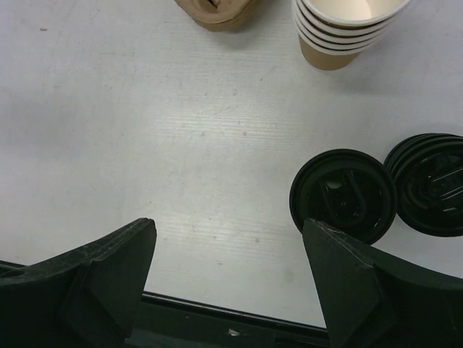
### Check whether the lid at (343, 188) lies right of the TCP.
yes

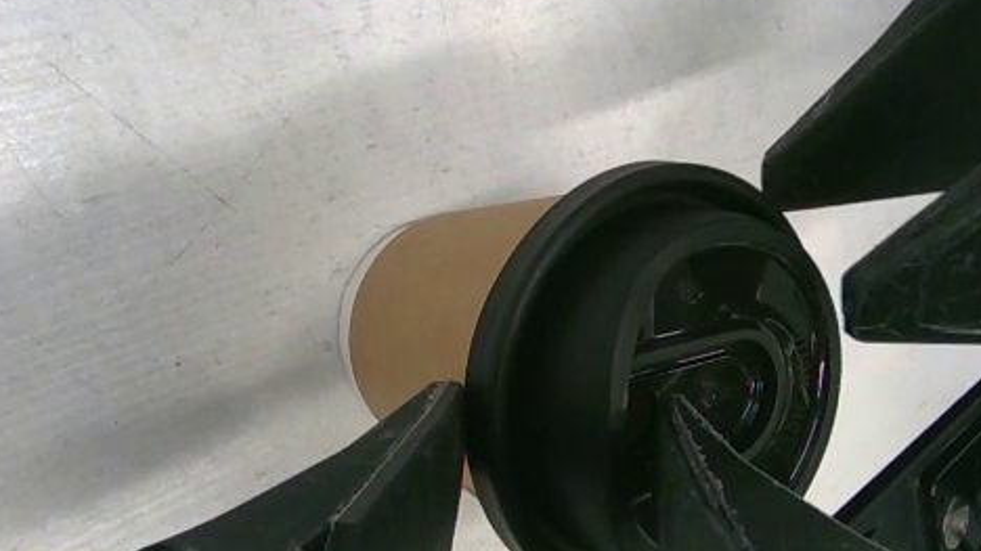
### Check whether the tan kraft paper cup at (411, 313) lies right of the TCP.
no

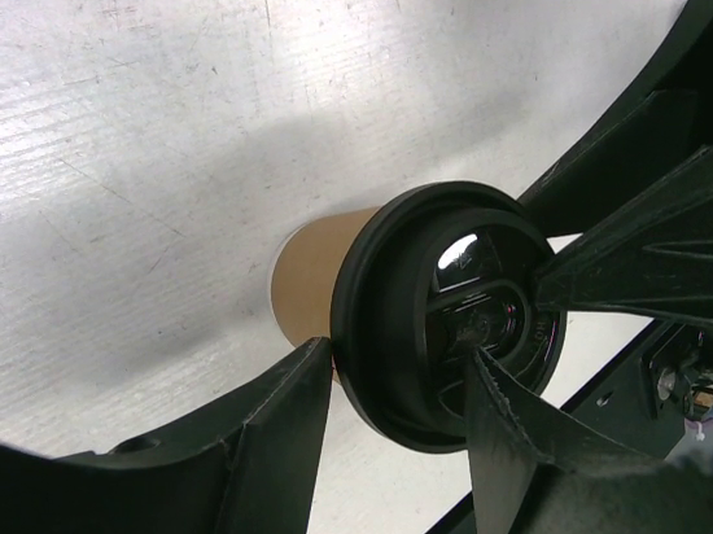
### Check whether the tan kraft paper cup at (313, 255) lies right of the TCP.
no

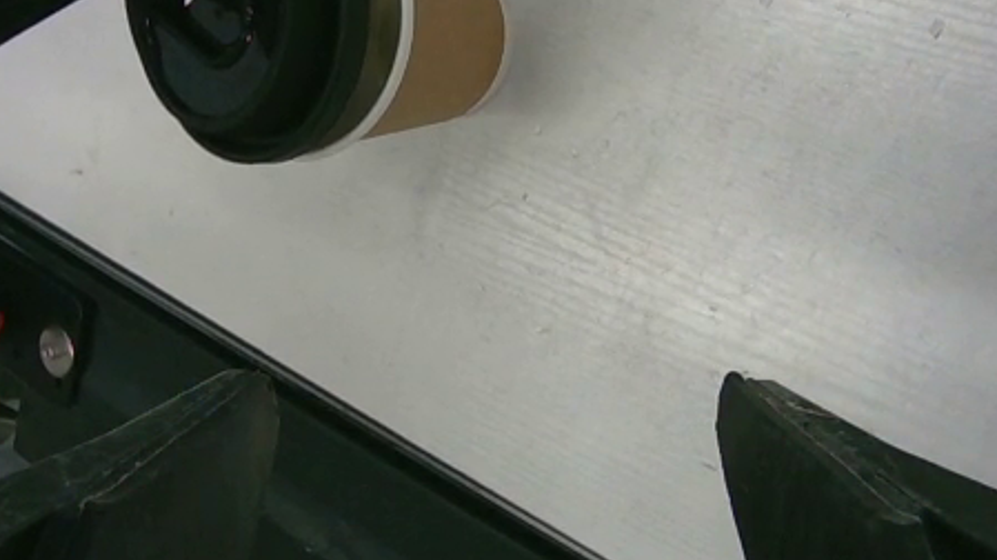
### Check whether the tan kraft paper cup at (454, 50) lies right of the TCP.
no

